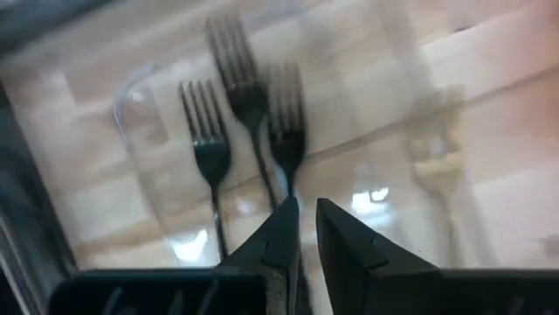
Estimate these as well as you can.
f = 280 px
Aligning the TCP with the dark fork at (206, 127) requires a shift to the left.
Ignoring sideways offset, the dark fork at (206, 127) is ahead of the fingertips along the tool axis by 7.9 centimetres.
